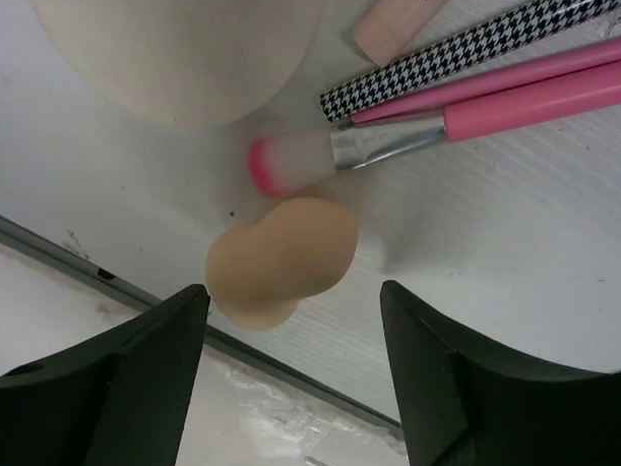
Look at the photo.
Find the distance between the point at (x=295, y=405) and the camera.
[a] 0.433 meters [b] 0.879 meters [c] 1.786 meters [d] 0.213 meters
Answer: [d]
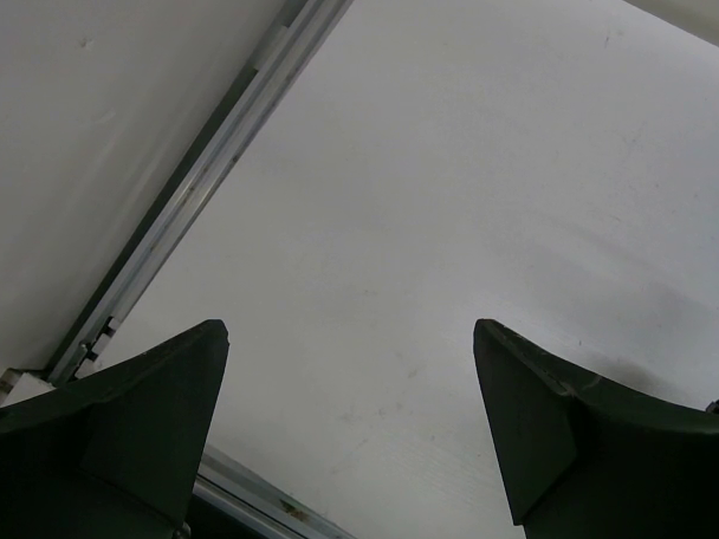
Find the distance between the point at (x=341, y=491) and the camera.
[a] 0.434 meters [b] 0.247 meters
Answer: [a]
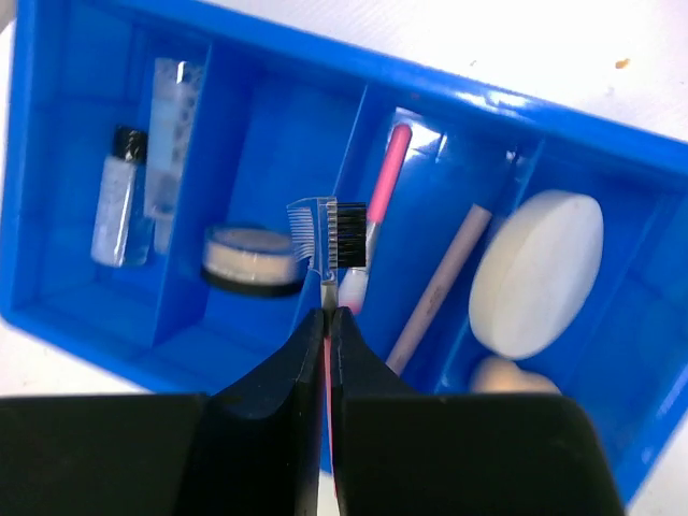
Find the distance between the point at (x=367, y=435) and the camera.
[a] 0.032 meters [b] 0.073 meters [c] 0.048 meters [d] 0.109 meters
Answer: [a]
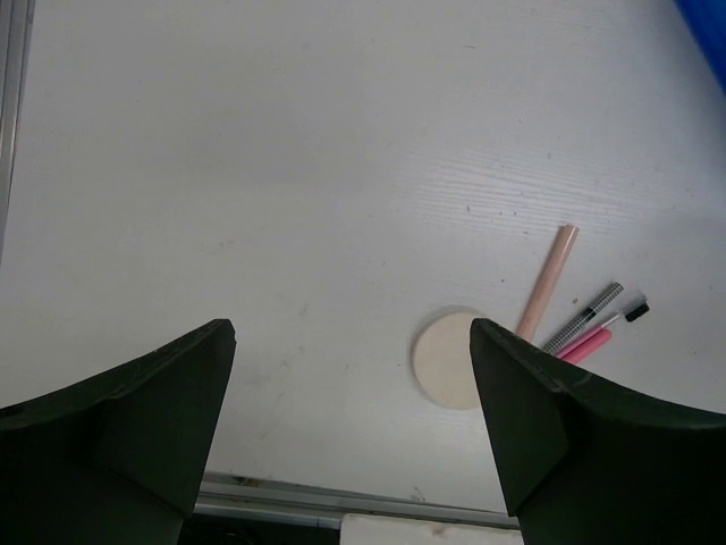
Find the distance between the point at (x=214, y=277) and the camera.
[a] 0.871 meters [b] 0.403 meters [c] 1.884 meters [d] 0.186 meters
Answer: [b]
